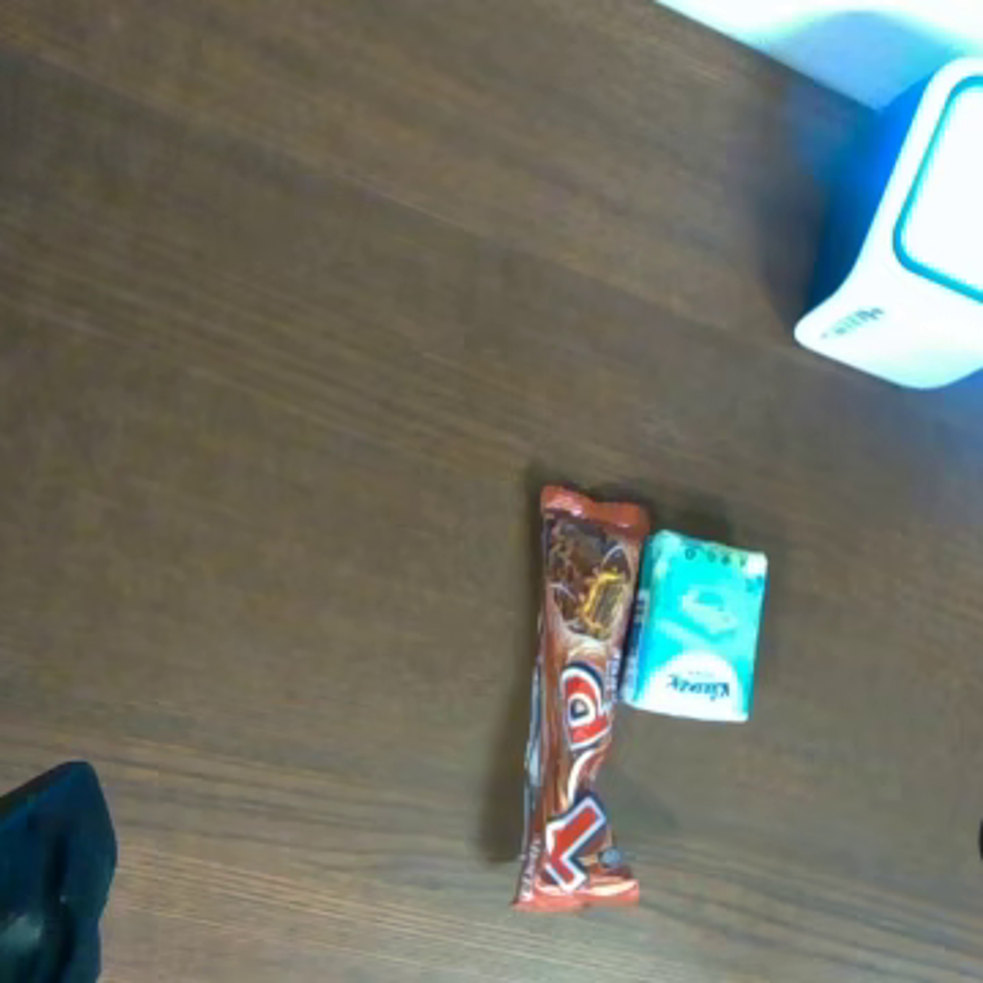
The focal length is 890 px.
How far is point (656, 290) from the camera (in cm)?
42.4
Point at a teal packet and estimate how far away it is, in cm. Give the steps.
Pixel: (700, 596)
Endpoints: (683, 714), (711, 544)
Size in pixels = √((711 − 683)² + (714 − 544)²) = 172 px
Physical size ≈ 7.3 cm
Depth = focal length × physical size ÷ size in pixels = 890 × 7.3 ÷ 172 = 37.8 cm
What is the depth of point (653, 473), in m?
0.414
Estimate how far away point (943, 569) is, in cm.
45.7
